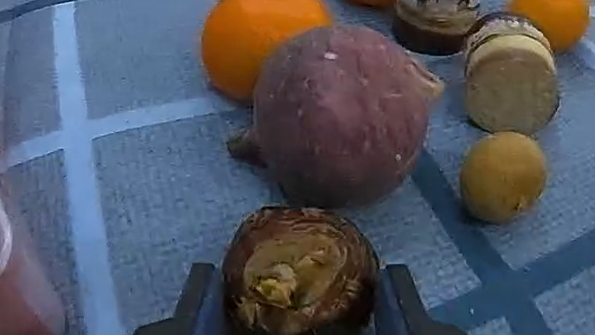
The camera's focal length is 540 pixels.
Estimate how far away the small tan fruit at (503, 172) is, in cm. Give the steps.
Physical size: about 2.6 cm
Edges: (503, 132), (503, 224)
Size in the image = 224 - 132 = 92 px
Distance from the camera = focal length * physical size / size in the image = 540 * 2.6 / 92 = 15.3 cm
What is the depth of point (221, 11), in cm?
17.9
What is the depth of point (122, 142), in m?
0.177
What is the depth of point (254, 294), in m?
0.117
